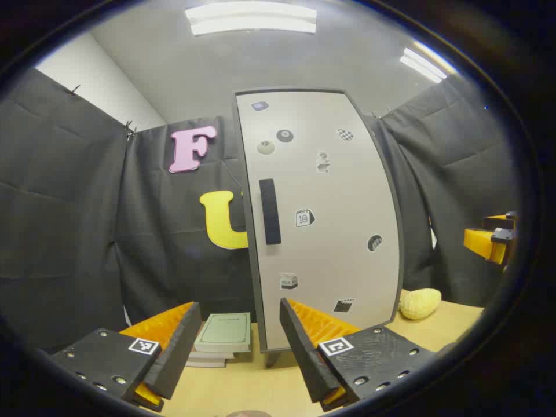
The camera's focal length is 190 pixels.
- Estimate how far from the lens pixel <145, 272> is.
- The depth is 70.4 centimeters.
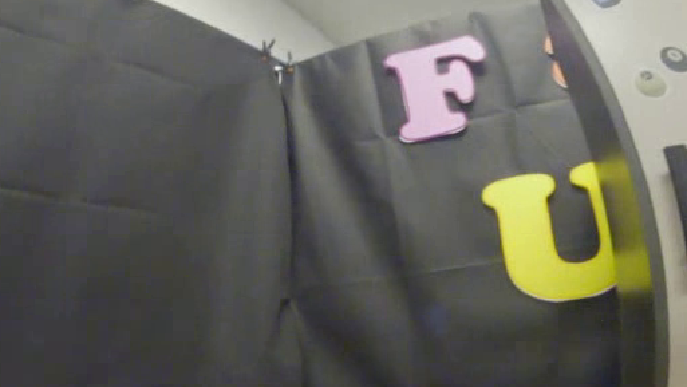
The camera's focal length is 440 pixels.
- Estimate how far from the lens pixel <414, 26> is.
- The depth is 120.1 centimeters.
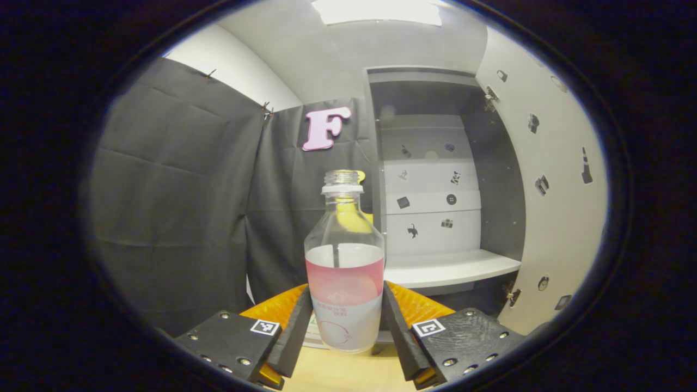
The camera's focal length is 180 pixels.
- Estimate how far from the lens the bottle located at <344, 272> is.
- The depth is 9.9 centimeters.
